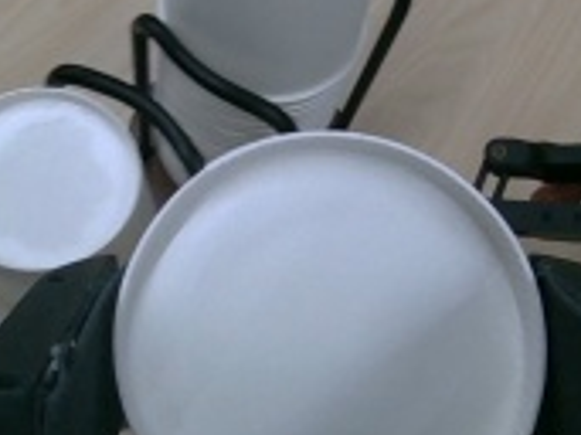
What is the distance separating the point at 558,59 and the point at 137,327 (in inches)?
15.12

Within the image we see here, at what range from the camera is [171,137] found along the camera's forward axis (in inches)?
8.63

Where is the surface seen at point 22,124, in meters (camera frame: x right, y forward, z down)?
(-0.073, 0.198, -0.025)

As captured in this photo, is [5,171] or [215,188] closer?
[215,188]

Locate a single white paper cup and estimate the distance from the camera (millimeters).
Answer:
[331,348], 90 millimeters

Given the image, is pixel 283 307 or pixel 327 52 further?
pixel 327 52

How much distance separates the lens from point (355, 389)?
0.290 ft

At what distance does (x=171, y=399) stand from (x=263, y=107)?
0.158 metres

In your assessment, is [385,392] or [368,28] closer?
[385,392]

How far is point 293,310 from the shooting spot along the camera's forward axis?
91 mm

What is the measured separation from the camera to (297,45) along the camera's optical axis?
0.235 m

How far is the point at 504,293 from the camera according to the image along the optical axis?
91mm

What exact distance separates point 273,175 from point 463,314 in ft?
0.096

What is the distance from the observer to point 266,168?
3.72 inches

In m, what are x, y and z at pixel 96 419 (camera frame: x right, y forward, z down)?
(-0.023, 0.084, 0.024)

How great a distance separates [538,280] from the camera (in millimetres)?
95

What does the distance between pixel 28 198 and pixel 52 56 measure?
0.654ft

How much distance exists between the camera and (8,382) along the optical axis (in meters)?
0.070
